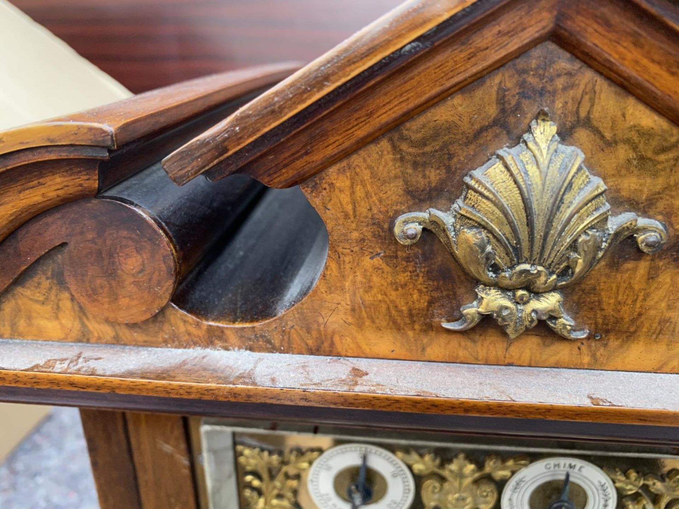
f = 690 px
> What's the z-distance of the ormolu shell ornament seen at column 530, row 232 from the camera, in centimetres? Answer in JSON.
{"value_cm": 18.4}
